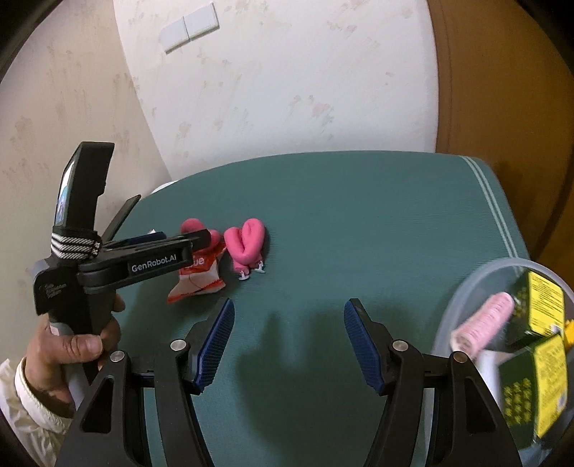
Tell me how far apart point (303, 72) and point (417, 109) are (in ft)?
0.955

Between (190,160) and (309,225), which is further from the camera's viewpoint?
(190,160)

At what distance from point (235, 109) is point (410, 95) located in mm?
445

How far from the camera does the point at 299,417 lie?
123 millimetres

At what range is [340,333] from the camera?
16.4 cm

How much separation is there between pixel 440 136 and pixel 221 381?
0.627 meters

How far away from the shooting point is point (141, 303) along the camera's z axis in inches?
8.96

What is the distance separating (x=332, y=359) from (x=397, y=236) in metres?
0.133

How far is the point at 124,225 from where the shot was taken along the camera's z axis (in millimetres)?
395

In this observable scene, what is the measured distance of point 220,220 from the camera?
28.3 cm

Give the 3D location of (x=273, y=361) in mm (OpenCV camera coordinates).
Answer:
(-11, 94, 159)

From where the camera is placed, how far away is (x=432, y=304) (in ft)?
0.514

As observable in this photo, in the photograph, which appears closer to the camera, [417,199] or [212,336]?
[212,336]

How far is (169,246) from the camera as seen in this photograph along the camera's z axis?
0.141 meters

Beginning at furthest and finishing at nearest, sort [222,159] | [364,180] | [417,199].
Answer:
[222,159]
[364,180]
[417,199]

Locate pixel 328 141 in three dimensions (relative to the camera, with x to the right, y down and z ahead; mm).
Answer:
(107, -264, 518)

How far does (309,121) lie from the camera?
0.487 m
